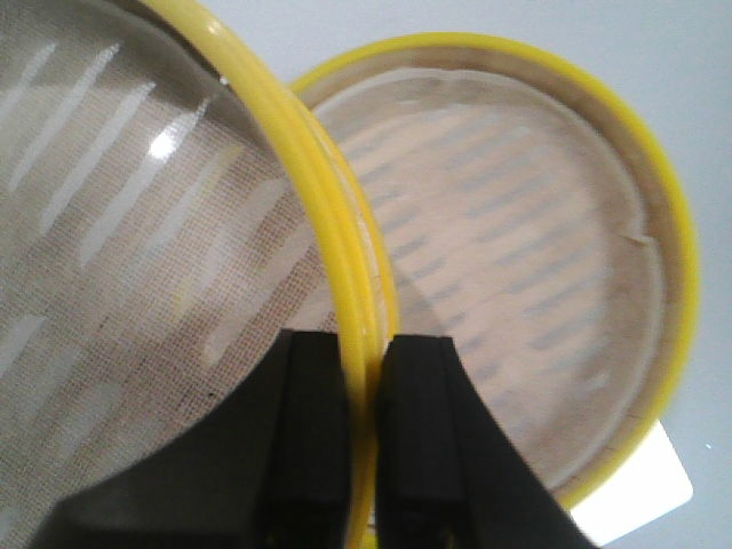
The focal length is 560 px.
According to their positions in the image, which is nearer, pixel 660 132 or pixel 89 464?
pixel 89 464

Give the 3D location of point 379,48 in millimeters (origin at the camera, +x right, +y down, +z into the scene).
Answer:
(6, -91, 255)

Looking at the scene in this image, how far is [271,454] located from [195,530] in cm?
1.7

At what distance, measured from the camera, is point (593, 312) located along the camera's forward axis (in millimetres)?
265

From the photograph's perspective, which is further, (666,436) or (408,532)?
(666,436)

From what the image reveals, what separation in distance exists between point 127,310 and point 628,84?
29.5 cm

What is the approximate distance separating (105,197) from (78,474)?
0.235 ft

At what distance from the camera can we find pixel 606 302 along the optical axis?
265 mm

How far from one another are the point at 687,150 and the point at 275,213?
266 mm

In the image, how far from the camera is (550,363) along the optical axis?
261 mm

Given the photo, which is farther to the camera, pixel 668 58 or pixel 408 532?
pixel 668 58

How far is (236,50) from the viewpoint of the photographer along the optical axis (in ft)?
0.359

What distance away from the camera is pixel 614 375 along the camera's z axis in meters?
0.258

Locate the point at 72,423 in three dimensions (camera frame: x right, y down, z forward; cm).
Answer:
(-7.6, 4.5, 14.6)

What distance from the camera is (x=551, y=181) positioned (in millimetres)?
274

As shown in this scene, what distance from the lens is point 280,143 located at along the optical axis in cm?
10.8

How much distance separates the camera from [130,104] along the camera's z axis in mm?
150

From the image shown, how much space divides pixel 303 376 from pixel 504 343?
0.594 feet

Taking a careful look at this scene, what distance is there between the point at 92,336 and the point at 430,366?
0.311 feet

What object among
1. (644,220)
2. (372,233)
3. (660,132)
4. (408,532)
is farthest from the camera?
(660,132)

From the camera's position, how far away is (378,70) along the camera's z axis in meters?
0.266

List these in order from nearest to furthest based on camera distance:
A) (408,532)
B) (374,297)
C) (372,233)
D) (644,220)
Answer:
(408,532)
(374,297)
(372,233)
(644,220)

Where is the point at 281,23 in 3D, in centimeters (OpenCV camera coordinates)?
(-4.8, -12.9, 32.1)
